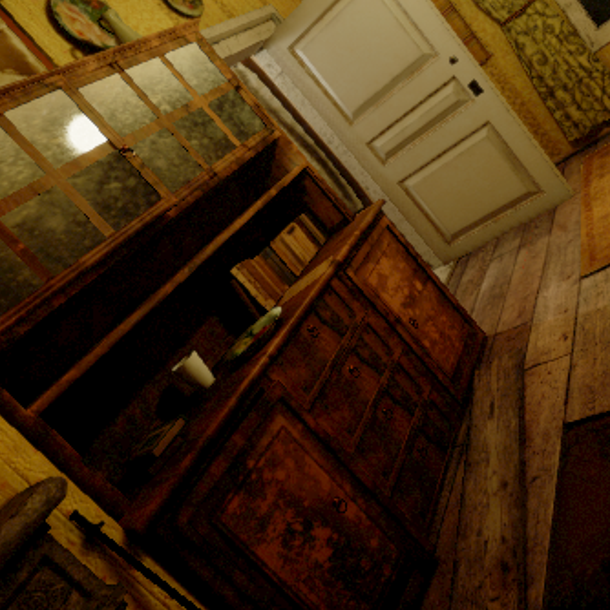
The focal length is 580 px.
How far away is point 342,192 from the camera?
5.30m

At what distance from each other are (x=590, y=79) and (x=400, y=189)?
1541 millimetres

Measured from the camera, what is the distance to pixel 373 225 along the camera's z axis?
9.33 feet

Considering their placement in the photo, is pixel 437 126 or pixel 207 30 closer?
pixel 207 30

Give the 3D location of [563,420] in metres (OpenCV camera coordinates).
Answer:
(0.99, 0.43, 2.21)

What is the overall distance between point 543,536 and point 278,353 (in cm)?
106

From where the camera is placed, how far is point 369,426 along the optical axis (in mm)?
2352

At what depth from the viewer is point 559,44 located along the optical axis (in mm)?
3697

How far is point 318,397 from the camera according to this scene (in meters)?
2.20

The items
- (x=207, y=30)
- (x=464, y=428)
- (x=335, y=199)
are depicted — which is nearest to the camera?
(x=464, y=428)

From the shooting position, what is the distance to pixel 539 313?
9.54ft

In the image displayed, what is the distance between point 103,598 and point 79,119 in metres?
1.50

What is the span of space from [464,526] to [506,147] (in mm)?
2461

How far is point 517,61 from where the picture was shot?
13.2 feet

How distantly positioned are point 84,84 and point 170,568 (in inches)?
66.5

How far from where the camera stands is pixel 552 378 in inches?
96.1

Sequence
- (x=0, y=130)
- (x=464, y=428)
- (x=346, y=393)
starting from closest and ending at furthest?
(x=0, y=130)
(x=346, y=393)
(x=464, y=428)

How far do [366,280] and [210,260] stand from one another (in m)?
0.73

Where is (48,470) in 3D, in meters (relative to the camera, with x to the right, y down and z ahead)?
(-0.63, 0.40, 1.62)

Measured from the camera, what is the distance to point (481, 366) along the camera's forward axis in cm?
295

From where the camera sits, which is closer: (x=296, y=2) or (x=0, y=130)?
(x=0, y=130)

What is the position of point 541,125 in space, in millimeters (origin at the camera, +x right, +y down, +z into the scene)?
(1842, -1403, 4217)

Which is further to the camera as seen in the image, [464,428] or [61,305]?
[464,428]
